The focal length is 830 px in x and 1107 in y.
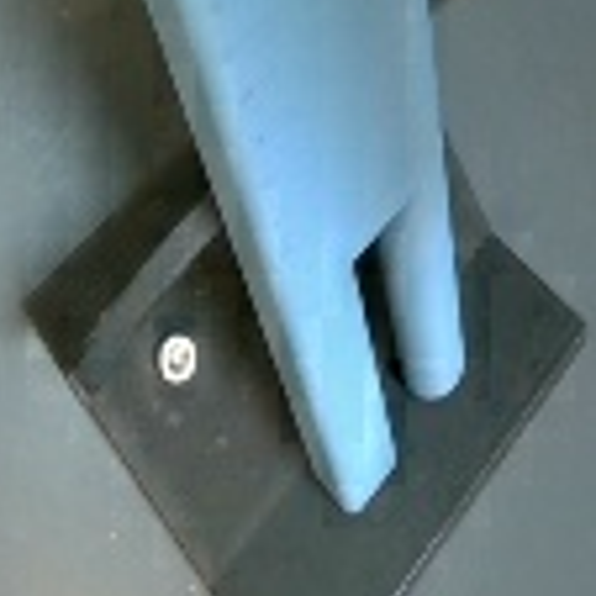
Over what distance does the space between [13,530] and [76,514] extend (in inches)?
0.59

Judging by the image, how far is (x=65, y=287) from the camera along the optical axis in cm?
20.4

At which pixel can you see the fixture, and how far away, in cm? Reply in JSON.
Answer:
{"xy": [261, 519], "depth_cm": 24.3}

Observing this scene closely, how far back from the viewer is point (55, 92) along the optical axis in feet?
0.720

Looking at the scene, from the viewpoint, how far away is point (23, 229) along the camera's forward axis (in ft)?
0.722

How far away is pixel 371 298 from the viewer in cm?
24.8

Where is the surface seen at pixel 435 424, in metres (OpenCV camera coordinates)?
(0.041, 0.028, 0.244)

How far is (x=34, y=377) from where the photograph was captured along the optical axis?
22.5 centimetres

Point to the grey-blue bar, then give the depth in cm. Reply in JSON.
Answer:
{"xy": [292, 97], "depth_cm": 14.6}

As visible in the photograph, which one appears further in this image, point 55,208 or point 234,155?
point 55,208

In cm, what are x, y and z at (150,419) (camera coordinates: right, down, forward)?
(-3.8, 2.3, 22.9)

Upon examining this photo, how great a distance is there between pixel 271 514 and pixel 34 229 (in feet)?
0.285

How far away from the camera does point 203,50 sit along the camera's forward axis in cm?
13.1

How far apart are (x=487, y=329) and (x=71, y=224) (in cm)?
12.3

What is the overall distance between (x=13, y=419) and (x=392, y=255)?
101 millimetres

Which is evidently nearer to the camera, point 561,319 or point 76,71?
point 76,71

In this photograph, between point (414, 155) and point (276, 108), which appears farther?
point (414, 155)

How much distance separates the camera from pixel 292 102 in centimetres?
14.7

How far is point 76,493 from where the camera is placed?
231 millimetres
